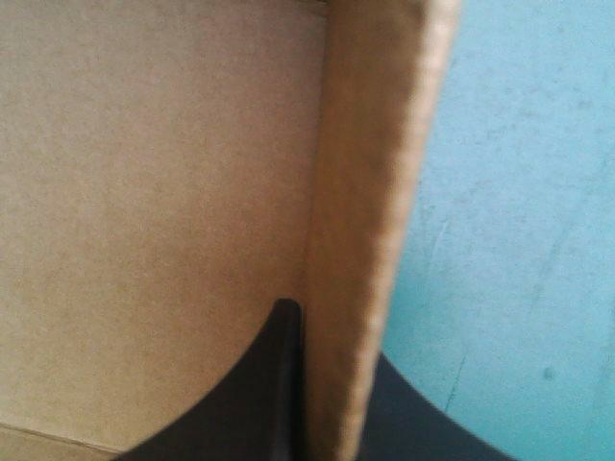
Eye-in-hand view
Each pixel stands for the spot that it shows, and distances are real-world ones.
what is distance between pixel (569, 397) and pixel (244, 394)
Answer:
Estimated: 15.9 centimeters.
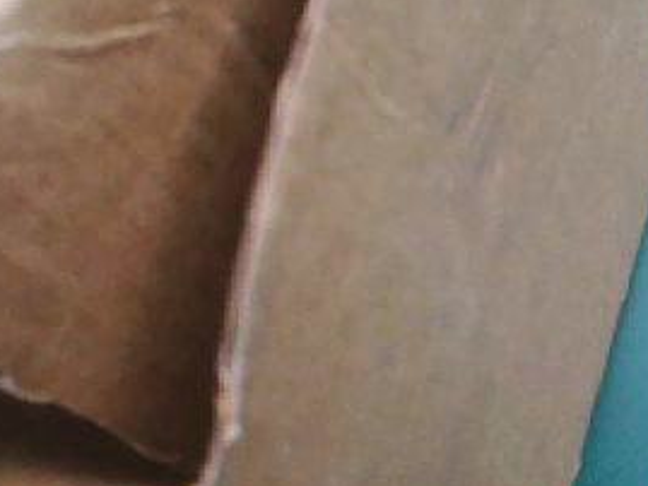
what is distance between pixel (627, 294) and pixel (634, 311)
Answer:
Estimated: 0.4 centimeters.
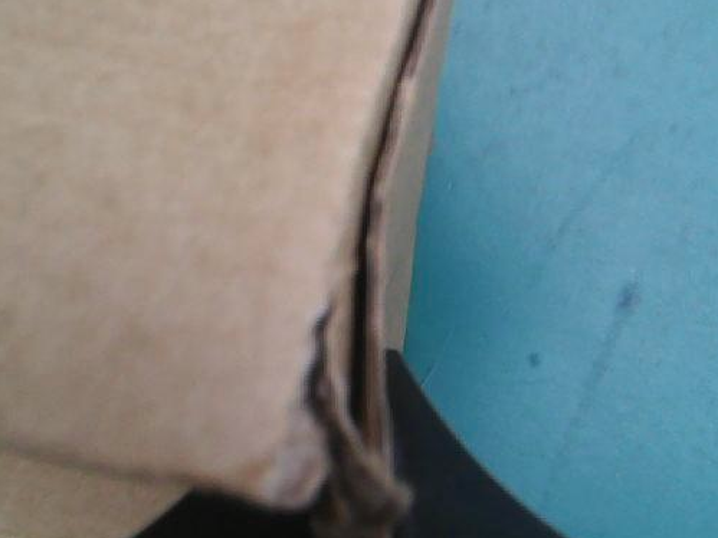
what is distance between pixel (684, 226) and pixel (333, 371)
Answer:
Estimated: 19.4 centimeters.
